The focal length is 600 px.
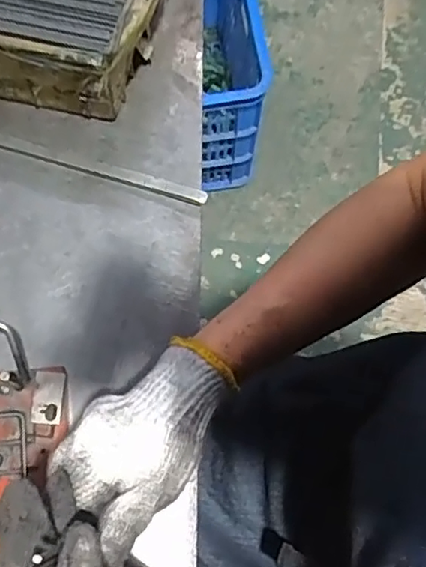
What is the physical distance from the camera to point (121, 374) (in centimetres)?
43.8

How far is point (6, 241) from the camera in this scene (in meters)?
0.467

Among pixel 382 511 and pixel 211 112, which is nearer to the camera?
pixel 382 511

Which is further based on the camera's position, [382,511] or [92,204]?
[92,204]

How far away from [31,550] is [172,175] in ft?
1.061

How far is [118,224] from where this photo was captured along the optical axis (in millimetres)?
476

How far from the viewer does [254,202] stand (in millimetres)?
1269

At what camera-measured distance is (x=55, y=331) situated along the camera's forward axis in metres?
0.446

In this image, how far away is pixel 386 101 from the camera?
4.358 ft

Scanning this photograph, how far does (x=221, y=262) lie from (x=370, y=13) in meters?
0.662

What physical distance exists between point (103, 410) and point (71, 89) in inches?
10.50

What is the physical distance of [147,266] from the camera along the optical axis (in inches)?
18.43

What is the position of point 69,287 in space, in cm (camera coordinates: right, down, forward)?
(-11.0, 0.4, 45.5)

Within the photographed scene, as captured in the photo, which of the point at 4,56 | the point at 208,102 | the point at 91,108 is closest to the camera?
the point at 4,56

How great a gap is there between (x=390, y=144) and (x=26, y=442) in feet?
3.600

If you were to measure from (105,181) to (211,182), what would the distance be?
2.519ft

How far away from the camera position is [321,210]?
1.259 m

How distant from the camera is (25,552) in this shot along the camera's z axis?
0.773ft

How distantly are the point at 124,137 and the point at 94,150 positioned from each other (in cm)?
2.7

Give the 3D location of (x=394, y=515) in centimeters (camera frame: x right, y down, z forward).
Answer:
(9.2, 11.7, 29.4)

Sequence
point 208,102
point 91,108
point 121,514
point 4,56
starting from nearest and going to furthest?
1. point 121,514
2. point 4,56
3. point 91,108
4. point 208,102

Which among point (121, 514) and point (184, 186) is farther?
point (184, 186)

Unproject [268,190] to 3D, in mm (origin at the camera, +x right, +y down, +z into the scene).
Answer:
(113, -186, 1269)
